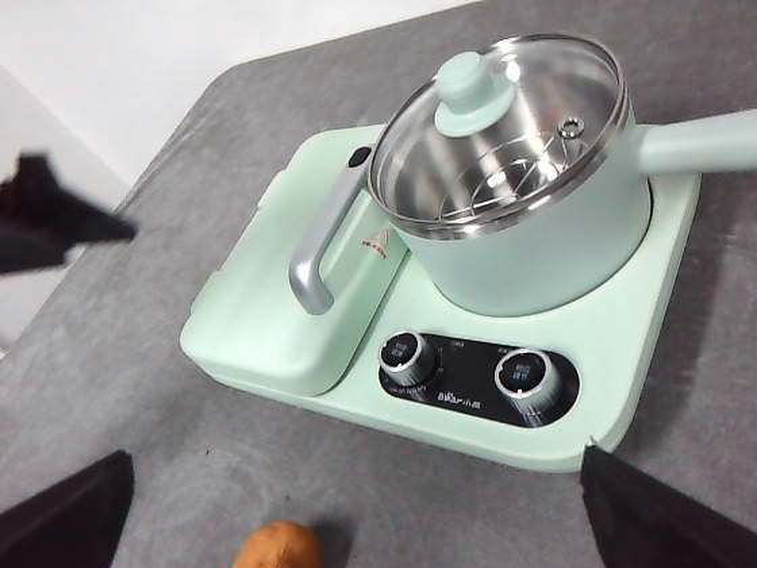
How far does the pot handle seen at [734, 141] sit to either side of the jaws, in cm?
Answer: 18.8 to the right
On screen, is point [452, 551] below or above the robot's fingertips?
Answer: below
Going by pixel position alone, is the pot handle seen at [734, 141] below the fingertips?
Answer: no
